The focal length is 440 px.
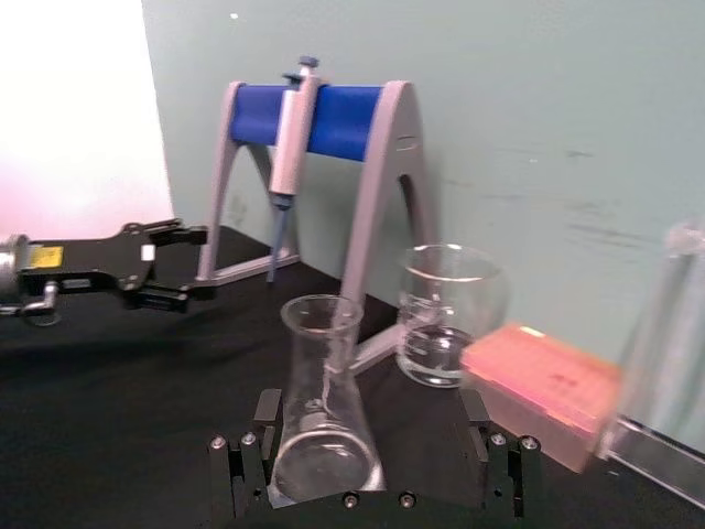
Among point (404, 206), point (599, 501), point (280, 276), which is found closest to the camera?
point (599, 501)

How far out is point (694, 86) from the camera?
29.3 cm

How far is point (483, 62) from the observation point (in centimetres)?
40.2

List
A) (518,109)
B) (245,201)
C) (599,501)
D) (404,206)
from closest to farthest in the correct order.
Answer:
(599,501), (518,109), (404,206), (245,201)

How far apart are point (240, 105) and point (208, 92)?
0.32 m

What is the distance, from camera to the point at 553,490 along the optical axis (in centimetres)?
31.2

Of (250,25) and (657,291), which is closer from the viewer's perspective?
(657,291)

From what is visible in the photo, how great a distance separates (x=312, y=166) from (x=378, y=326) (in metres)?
0.26

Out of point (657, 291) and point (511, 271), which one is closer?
point (657, 291)

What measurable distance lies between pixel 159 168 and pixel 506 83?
90.4cm

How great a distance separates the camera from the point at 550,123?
37.1cm

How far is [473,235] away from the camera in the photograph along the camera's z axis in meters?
0.46

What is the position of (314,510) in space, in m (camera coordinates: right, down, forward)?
(-0.008, 0.059, 0.103)

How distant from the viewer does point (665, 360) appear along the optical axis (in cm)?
34.7

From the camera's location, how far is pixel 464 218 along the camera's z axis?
46.1cm

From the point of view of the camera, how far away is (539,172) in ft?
1.28

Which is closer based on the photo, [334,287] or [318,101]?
[318,101]

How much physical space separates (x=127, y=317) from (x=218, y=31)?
503mm

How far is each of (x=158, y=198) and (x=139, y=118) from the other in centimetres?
19.3

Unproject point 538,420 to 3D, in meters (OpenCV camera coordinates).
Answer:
(0.148, 0.123, 0.339)

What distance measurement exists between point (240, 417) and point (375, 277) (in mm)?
278

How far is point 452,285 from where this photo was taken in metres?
0.37

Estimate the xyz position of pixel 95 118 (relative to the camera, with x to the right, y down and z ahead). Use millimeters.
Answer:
(-553, -318, 934)
